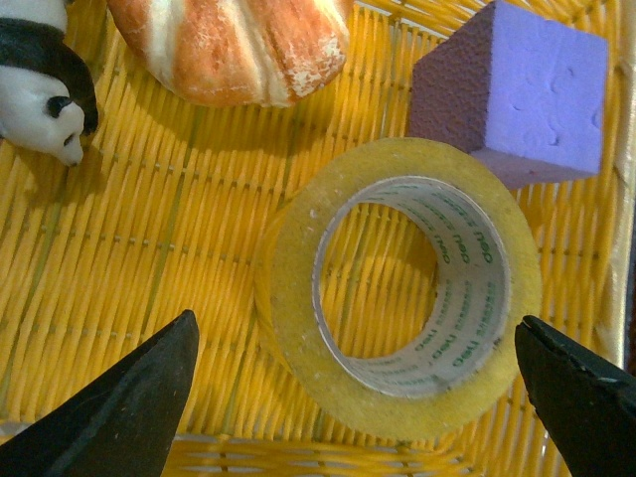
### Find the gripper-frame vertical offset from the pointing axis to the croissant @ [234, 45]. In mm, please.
61 millimetres up

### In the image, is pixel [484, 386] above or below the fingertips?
below

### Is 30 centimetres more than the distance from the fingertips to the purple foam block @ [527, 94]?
yes

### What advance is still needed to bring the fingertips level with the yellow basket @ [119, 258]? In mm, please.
62 millimetres

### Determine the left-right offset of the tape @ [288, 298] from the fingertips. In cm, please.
1.8 centimetres to the left

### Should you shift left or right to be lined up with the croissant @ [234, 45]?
left

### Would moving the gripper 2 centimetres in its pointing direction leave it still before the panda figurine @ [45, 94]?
yes

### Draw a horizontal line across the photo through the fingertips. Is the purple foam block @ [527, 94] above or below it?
above

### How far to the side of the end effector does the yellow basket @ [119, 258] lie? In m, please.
0.091 metres to the left

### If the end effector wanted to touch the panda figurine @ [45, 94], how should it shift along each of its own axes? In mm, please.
97 millimetres to the left, 48 millimetres up, 57 millimetres forward

